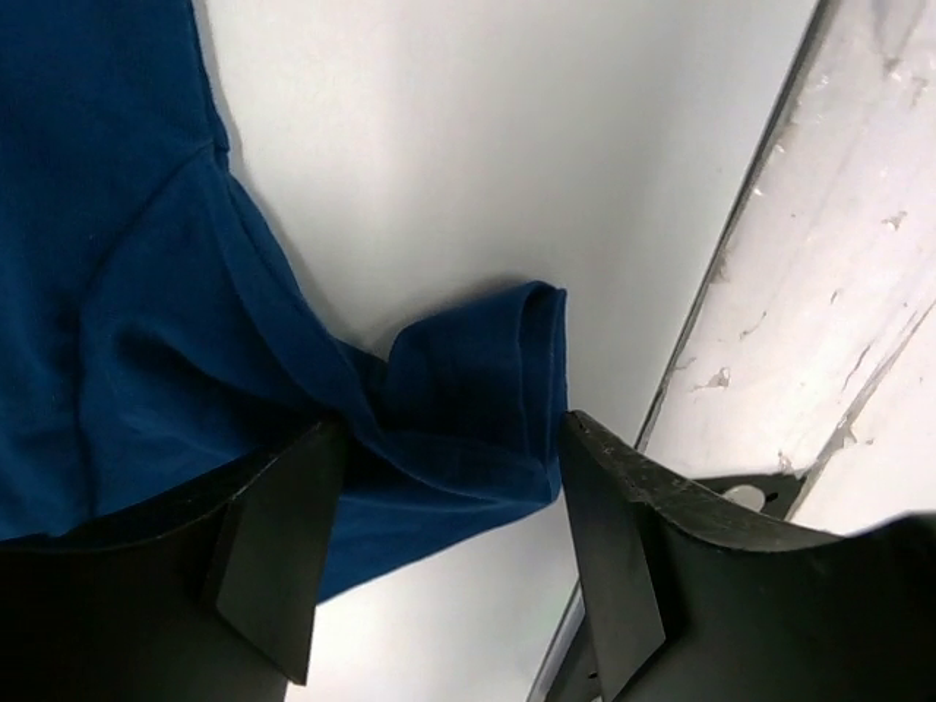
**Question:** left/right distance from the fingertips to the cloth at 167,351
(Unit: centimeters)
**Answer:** Left: 6.8 cm.

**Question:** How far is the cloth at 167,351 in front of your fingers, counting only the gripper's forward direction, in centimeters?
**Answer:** 0.7 cm.

